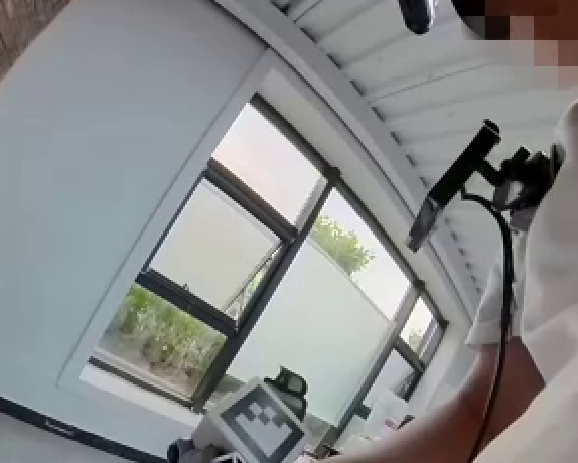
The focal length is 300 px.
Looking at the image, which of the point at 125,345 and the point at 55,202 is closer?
the point at 55,202

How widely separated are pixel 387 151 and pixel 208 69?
142.9 cm

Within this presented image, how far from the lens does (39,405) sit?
1.07 m

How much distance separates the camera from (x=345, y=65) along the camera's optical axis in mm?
2223

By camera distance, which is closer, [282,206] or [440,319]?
[282,206]

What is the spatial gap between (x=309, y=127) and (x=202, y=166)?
41.00 inches

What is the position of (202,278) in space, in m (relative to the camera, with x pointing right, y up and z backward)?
(-0.588, -0.315, -2.046)

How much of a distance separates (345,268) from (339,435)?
1.76 metres

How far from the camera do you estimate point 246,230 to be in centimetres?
228.1

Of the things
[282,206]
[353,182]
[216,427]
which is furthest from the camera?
[353,182]

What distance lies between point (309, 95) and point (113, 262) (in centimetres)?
171.1

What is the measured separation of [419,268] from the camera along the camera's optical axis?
3.37 meters

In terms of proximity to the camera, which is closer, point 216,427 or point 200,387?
point 216,427

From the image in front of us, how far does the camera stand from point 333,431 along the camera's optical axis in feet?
9.30

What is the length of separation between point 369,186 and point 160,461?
2658mm

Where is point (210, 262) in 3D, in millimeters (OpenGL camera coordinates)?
(-537, -206, -2091)

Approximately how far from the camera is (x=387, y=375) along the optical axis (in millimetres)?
3329

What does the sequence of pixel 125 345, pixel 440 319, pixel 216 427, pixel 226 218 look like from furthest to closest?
pixel 440 319 → pixel 226 218 → pixel 125 345 → pixel 216 427

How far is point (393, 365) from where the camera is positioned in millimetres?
3392

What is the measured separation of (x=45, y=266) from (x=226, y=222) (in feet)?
4.13

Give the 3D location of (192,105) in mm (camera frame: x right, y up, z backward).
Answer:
(-509, 747, -1725)

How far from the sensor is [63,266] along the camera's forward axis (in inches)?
49.04

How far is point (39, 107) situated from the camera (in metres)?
1.22
